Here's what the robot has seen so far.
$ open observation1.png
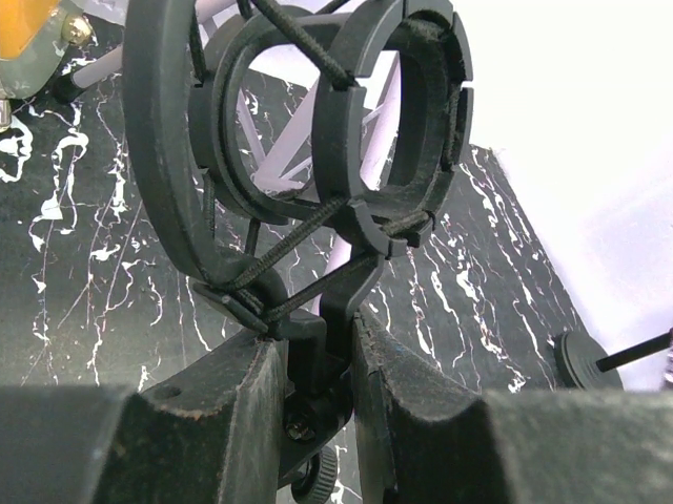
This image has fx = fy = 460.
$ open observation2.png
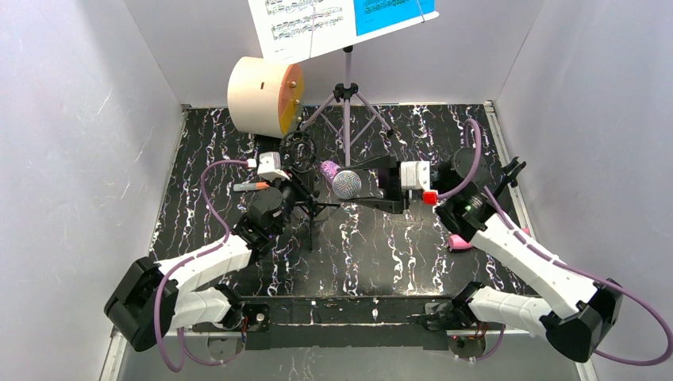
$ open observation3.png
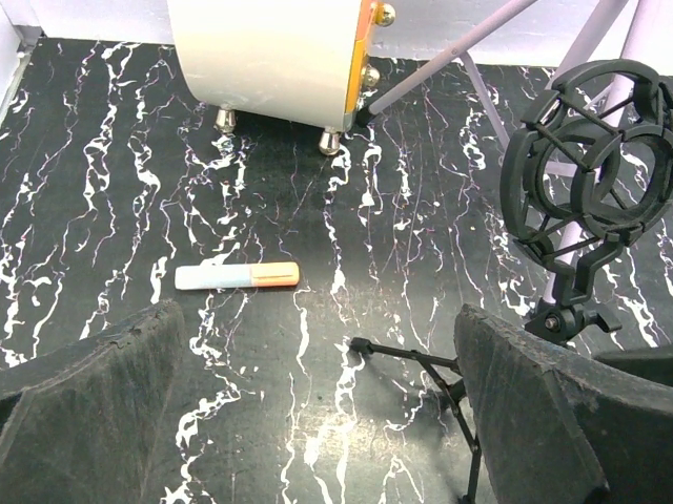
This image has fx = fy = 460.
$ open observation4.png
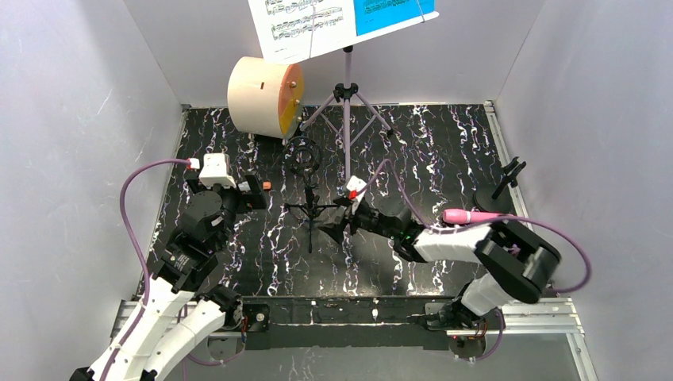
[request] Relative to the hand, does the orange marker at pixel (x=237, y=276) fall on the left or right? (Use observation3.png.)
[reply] left
